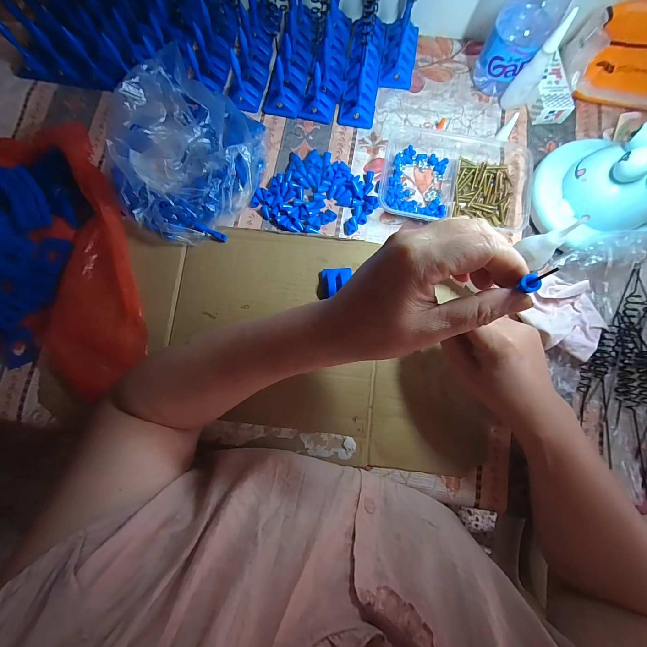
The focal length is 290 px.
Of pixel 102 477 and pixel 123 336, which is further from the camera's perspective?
pixel 123 336

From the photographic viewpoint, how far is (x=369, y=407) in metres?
0.31

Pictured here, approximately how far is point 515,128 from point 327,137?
0.25 m

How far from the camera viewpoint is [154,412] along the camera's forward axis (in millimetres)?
225

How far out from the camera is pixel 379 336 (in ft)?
0.54

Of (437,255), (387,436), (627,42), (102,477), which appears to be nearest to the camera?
(437,255)

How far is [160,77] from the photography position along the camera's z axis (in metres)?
0.30

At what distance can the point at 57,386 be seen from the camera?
319 millimetres

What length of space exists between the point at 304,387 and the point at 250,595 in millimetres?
179

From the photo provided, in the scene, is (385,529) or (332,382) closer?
(385,529)

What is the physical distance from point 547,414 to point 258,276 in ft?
1.00

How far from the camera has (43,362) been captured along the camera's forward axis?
323 mm

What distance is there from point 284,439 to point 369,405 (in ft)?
0.32

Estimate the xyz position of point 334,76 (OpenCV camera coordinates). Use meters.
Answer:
(0.015, -0.333, 0.388)

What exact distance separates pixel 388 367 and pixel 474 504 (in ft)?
0.54

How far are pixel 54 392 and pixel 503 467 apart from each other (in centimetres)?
49.5

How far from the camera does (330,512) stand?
22.3cm

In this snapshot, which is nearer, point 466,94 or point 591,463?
point 591,463

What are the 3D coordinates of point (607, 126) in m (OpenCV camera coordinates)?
(0.371, -0.257, 0.376)

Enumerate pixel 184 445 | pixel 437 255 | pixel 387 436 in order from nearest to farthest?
pixel 437 255 → pixel 184 445 → pixel 387 436

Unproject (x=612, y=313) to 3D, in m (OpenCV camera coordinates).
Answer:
(0.324, -0.011, 0.322)

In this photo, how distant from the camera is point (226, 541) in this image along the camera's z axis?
0.18 meters

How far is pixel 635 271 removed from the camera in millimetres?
326
